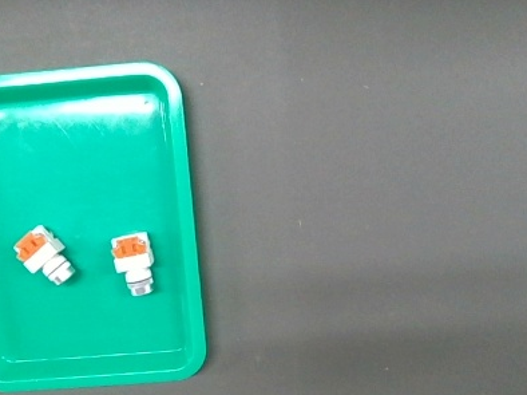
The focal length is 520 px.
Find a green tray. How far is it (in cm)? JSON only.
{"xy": [75, 153], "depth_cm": 54.8}
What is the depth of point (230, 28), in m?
0.519
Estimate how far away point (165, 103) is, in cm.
52.3
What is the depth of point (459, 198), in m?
0.551
